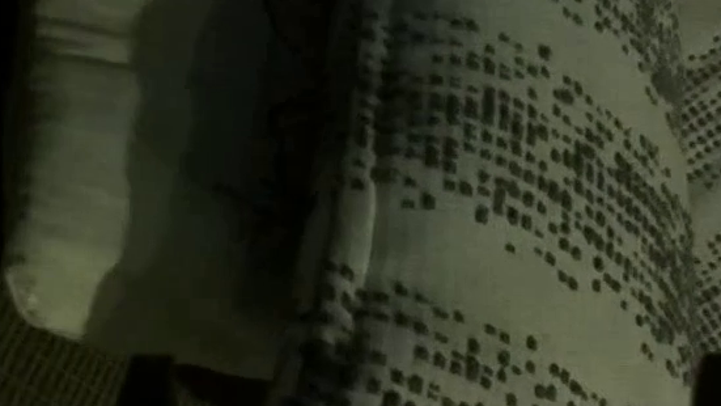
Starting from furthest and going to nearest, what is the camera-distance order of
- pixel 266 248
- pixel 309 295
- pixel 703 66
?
pixel 703 66, pixel 266 248, pixel 309 295

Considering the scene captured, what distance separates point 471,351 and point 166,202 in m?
0.130

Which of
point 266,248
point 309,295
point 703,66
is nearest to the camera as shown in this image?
point 309,295

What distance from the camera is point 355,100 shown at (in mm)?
346

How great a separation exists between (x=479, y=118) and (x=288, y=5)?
142 mm

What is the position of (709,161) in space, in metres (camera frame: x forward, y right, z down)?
(0.688, 0.236, -0.027)

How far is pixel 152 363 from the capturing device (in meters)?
0.146

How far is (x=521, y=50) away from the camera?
0.374 metres

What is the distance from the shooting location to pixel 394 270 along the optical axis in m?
0.306

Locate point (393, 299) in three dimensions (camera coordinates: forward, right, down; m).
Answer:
(0.301, 0.010, 0.030)

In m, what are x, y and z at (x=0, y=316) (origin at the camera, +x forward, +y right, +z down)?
(0.390, -0.152, 0.048)

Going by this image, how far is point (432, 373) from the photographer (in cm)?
29.2

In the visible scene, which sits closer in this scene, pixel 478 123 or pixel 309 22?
pixel 478 123

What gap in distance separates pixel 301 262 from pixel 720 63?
1.537ft

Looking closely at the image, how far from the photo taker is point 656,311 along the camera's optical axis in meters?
0.388

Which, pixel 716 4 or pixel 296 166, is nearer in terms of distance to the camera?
pixel 296 166

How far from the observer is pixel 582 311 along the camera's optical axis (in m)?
0.347

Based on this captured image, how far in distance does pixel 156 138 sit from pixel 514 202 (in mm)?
138

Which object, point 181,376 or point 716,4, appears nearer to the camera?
point 181,376

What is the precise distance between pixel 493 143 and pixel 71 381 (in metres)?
0.208

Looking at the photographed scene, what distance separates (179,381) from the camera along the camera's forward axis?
1.464 ft

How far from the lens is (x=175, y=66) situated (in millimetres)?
395
